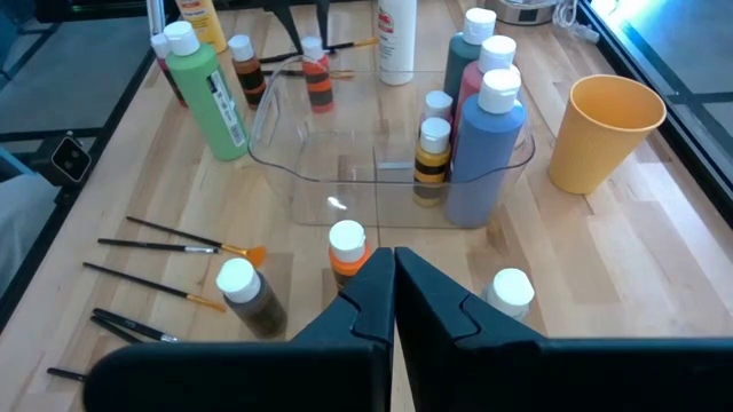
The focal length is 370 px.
between the spot at pixel x=236, y=155 and the spot at pixel x=603, y=315 which is further from camera
1: the spot at pixel x=603, y=315
2: the spot at pixel x=236, y=155
=> 2
Which is nearest the camera out of the spot at pixel x=706, y=252 and the spot at pixel x=401, y=47?
1: the spot at pixel x=401, y=47
2: the spot at pixel x=706, y=252
=> 2
Give an estimate of the distance between the spot at pixel x=603, y=315 and the spot at pixel x=709, y=315.
1: 4.5 cm
2: 9.1 cm
3: 2.2 cm
4: 1.1 cm
=> 2
Estimate the true distance between the spot at pixel x=323, y=216 and the spot at pixel x=236, y=155.
1: 11.0 cm
2: 15.9 cm
=> 2
